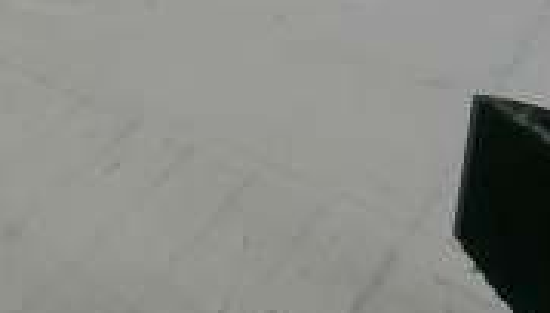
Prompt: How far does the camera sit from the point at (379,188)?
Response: Looks like 17.5cm.

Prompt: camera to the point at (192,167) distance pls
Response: Estimated at 17.7cm.

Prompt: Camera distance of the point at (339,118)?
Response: It's roughly 19.4cm from the lens.

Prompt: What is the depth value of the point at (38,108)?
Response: I'd estimate 19.1cm.

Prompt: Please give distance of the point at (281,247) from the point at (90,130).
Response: Around 6.6cm, point to point.

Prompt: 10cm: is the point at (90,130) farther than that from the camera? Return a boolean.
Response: true

